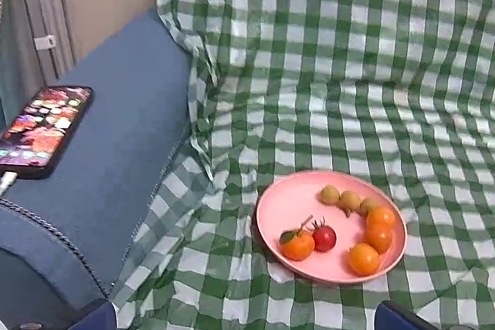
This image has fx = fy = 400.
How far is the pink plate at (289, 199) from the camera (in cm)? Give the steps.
True span ~ 19.9 cm
Opposite edges: (257, 208), (405, 246)
Span in pixels = sqrt((405 - 257)**2 + (246 - 208)**2) = 153 px
Depth = focal length * true span / span in pixels = 400 * 19.9 / 153 = 52.0 cm
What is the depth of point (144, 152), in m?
0.48
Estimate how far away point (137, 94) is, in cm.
50.1
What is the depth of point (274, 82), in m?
0.76
